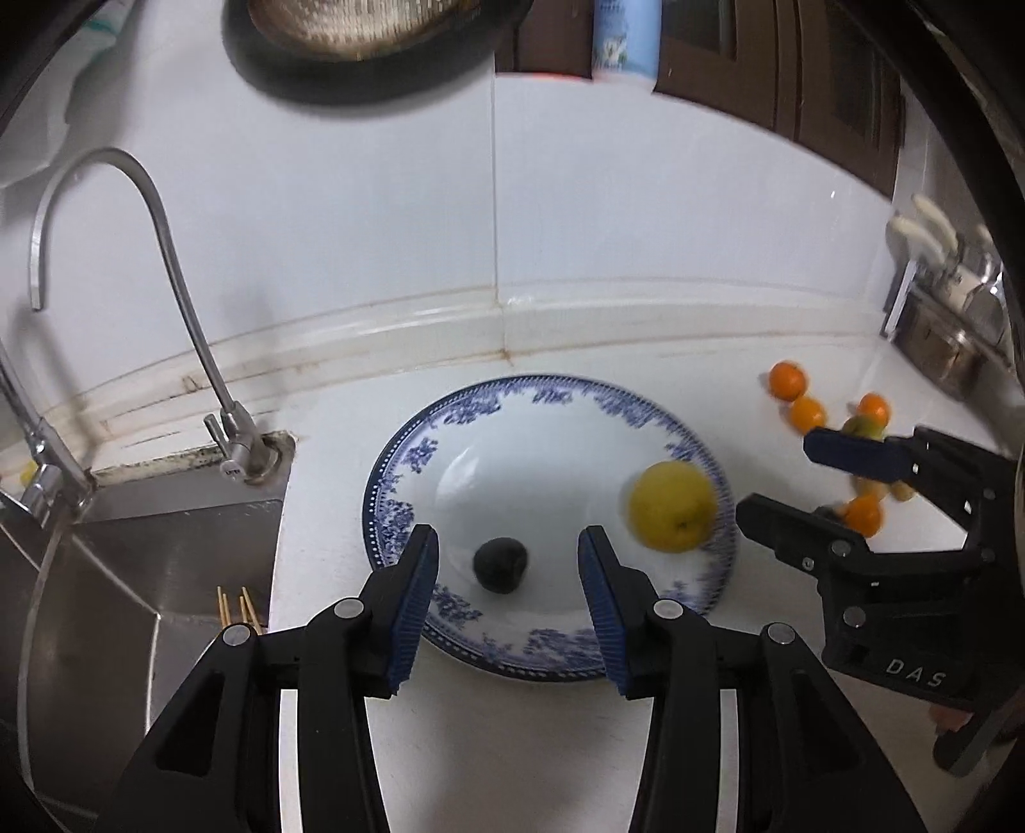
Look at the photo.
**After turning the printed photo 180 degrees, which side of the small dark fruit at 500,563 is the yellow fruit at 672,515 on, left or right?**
Left.

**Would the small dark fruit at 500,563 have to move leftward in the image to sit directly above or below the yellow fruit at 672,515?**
No.

